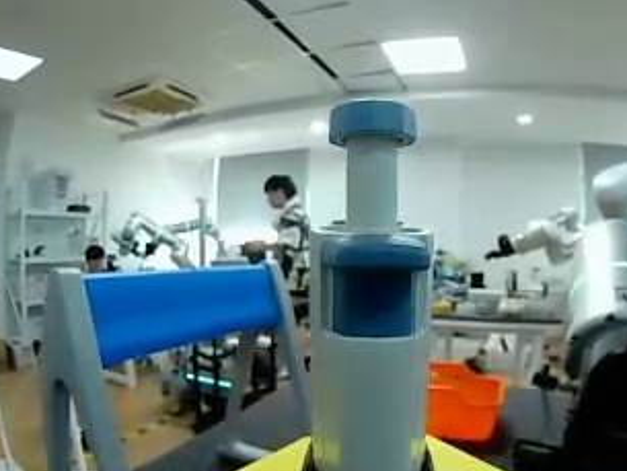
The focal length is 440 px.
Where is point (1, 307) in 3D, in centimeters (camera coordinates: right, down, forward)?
(-338.0, 65.5, 375.8)

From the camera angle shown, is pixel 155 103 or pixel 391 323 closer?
pixel 391 323

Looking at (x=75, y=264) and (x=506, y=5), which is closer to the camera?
(x=506, y=5)

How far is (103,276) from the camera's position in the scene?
0.31 metres

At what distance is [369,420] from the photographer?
0.07 meters

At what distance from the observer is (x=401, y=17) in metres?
2.69

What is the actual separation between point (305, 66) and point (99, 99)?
2.19 meters

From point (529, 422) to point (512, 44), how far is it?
3.10m

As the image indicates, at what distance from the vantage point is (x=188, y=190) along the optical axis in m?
6.43

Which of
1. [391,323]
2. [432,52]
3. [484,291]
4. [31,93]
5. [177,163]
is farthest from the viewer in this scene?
[177,163]

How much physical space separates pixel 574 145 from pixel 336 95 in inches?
119.55

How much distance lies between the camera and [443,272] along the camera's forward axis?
4.12 m

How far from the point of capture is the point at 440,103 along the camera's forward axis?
13.355ft

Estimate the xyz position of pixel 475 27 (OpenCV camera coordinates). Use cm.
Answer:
(110.3, -151.4, 271.5)

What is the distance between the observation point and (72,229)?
4.55m

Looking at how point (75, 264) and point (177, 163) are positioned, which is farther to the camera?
point (177, 163)

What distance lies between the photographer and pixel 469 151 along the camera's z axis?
515.2 centimetres

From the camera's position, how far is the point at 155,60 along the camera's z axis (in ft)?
10.86

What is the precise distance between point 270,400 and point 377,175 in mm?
774

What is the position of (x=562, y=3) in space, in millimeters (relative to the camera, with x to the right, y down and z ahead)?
(1507, -1536, 2163)

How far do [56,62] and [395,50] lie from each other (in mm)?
2796

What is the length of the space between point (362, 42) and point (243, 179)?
12.070ft

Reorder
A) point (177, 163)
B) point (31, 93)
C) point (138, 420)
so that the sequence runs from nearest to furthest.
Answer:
point (138, 420) → point (31, 93) → point (177, 163)
